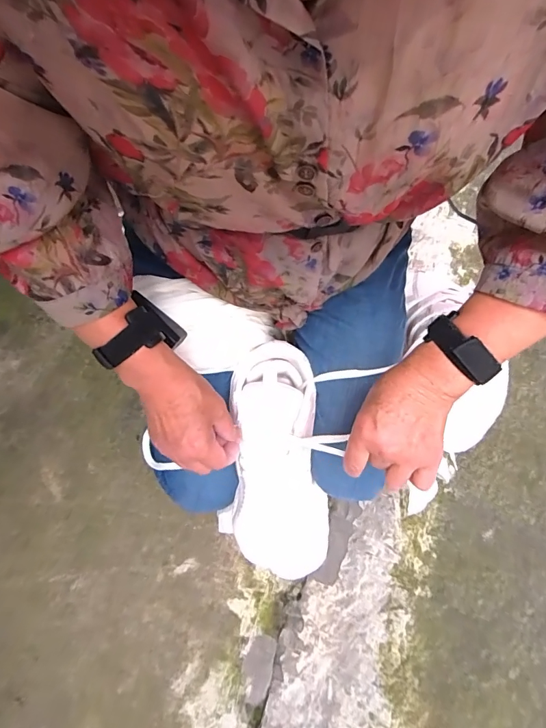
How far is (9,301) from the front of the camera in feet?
2.946

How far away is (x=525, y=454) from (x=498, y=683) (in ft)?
1.439

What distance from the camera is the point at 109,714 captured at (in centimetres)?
84.3

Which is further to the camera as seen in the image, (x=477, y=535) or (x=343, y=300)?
(x=477, y=535)

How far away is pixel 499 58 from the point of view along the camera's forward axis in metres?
0.165

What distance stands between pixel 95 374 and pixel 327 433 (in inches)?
25.01

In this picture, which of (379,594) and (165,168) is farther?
(379,594)

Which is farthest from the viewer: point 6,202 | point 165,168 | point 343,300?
point 343,300

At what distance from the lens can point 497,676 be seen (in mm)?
859

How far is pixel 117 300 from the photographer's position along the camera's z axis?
0.317 metres

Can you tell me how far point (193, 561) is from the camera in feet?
2.814

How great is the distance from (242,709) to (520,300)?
2.982ft

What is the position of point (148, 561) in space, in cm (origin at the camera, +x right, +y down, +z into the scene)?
(-25.4, 39.2, 86.5)

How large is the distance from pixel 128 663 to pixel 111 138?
0.967 metres

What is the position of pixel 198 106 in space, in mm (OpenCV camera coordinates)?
(-37, -129, 181)

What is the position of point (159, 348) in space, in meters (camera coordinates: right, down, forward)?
(-0.098, -0.016, 0.341)

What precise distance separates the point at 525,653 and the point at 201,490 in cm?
82.1

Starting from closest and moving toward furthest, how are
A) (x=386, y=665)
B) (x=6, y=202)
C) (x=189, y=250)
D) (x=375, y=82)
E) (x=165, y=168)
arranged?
(x=375, y=82) < (x=165, y=168) < (x=6, y=202) < (x=189, y=250) < (x=386, y=665)

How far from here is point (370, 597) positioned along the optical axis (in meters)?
0.854

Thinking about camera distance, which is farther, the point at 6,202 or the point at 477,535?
the point at 477,535

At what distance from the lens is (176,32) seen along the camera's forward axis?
0.155 m

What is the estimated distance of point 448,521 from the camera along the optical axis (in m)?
0.870

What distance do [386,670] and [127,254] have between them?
2.993ft
